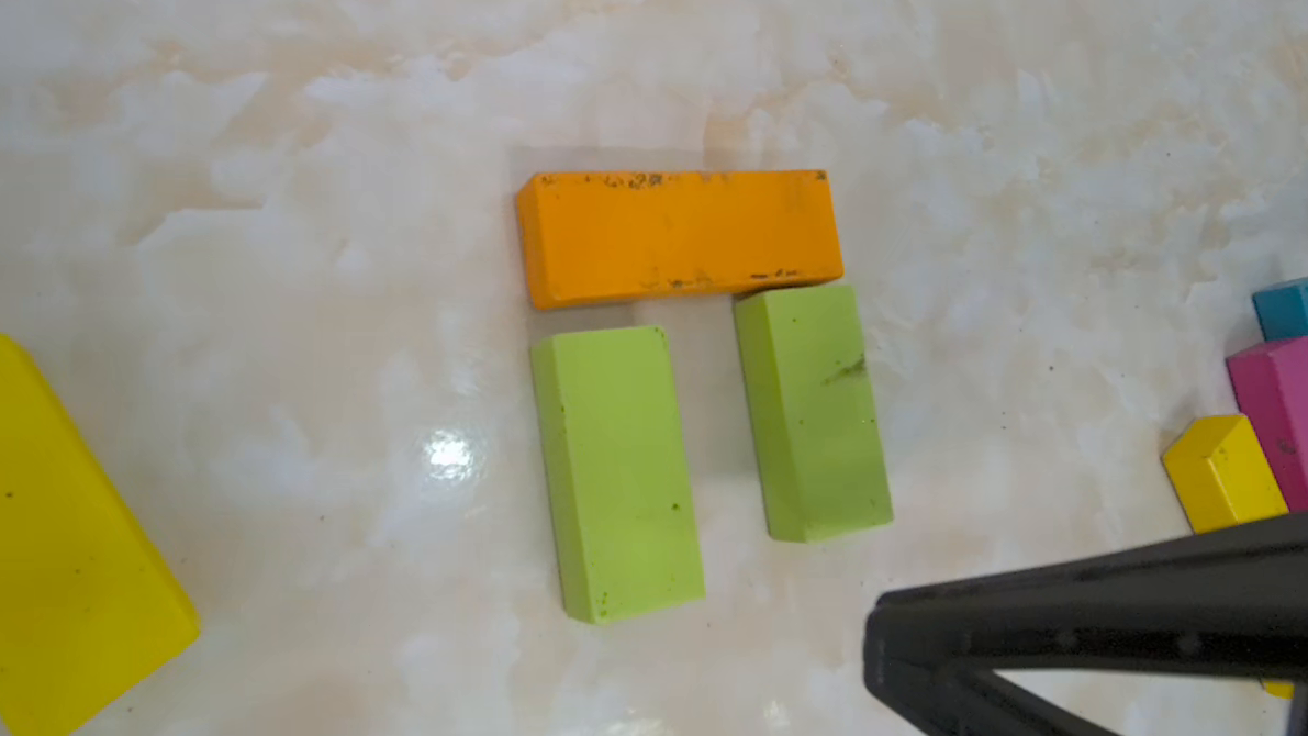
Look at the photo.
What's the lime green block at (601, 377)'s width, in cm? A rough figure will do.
My estimate is 3 cm.
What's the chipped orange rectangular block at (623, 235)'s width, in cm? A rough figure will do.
My estimate is 3 cm.
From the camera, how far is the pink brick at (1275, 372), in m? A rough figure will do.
That's 0.27 m.
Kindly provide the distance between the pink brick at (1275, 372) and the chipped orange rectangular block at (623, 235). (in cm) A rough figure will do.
Somewhere around 27 cm.
